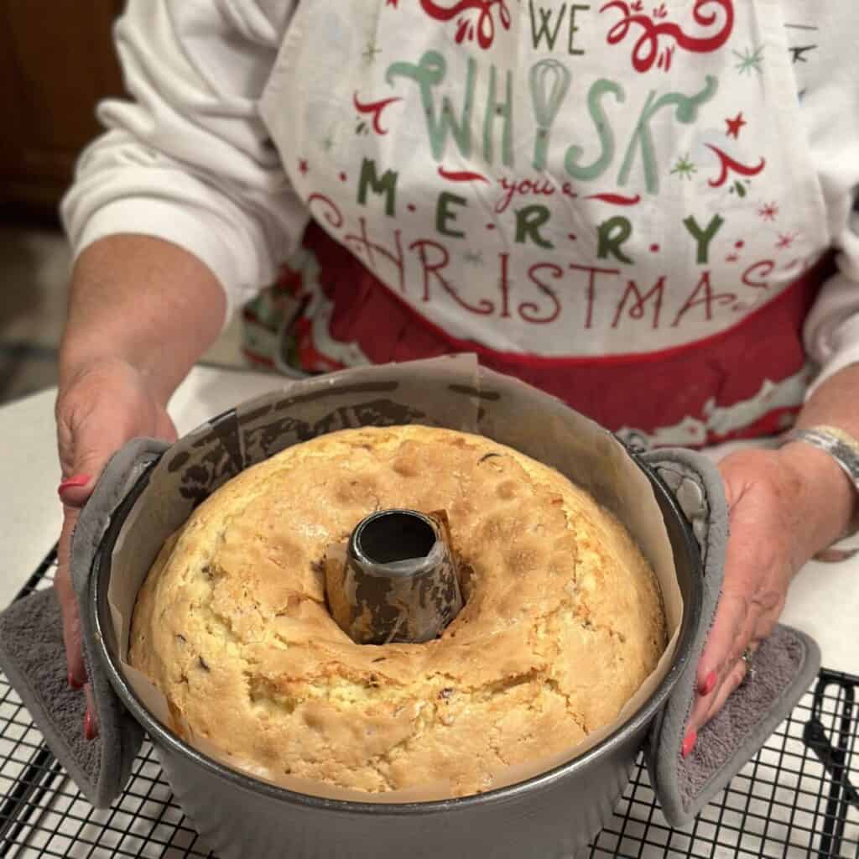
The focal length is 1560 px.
What's the depth to the baked pound cake? Answer in cm.
It's 64.8 centimeters away.
What is the longest measurement of the baked pound cake? Answer in cm.
It measures roughly 23.0 centimeters.
